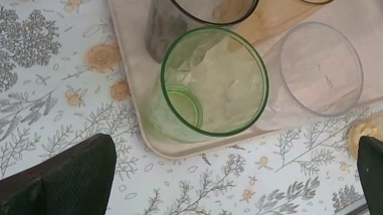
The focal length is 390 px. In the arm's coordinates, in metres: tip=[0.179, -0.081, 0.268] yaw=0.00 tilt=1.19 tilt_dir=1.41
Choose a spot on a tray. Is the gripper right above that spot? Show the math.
Tray: pixel (161, 144)
Going straight down, the gripper lands at: (139, 183)
Error right in the image ~ 0.019 m
Error up in the image ~ 0.040 m
Image right, in the arm's axes = (cos(yaw), sin(yaw)) = (cos(0.00), sin(0.00)) = (1.000, 0.000)
Image up, in the arm's axes = (-sin(yaw), cos(yaw)) = (0.000, 1.000)
Move = error right * image right + error up * image up = 0.019 * (1.000, 0.000) + 0.040 * (0.000, 1.000) = (0.019, 0.040) m
Target = tip + move = (0.179, -0.081) + (0.019, 0.040) = (0.198, -0.041) m
Distance to move = sqrt(0.019**2 + 0.040**2) = 0.044 m
Lined up (within 0.02 m)? 0.044 >= 0.02, so no
